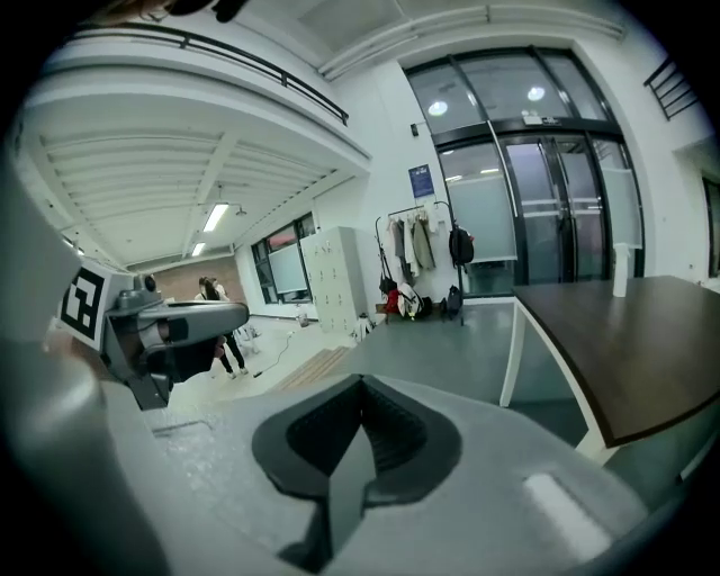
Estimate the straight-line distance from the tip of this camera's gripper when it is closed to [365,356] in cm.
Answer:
175.1

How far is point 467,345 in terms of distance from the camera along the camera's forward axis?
1.472m

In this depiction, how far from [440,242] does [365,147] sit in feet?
6.091

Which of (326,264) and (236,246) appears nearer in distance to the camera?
(326,264)

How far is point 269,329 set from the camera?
4.141 m

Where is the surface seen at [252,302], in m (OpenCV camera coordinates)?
(-3.985, 0.393, 5.611)

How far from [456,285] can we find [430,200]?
1.250m

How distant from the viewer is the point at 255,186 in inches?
91.21

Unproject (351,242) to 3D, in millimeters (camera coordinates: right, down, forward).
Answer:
(-161, -811, 2749)

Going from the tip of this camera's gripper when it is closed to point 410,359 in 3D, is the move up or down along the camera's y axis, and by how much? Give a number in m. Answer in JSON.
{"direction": "down", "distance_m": 0.592}

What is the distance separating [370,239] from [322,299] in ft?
4.439

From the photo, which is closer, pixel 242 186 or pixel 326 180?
pixel 242 186

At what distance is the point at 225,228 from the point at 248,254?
164.1 centimetres

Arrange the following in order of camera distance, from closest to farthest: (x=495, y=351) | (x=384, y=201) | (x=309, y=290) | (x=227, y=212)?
(x=495, y=351), (x=384, y=201), (x=227, y=212), (x=309, y=290)

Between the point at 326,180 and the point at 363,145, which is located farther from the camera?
the point at 326,180

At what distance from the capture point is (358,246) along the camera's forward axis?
287.9 centimetres

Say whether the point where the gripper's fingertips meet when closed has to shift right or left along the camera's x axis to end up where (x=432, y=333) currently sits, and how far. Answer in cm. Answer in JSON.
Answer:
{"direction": "right", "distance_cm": 84.2}

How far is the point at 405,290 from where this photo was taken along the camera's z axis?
221.9 centimetres

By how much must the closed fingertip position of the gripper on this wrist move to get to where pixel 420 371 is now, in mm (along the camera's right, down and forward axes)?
(502, 625, 1205)

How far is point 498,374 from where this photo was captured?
3.300 ft

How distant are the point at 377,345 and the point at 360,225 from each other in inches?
76.72

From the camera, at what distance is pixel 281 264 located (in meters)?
4.539

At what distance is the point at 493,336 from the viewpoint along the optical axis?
4.816ft

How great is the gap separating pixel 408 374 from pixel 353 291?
1.654 meters

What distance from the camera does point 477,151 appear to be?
1825mm

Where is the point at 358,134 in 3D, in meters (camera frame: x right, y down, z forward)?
(-0.051, -2.701, 2.310)

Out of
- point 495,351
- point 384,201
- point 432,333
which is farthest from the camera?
point 384,201
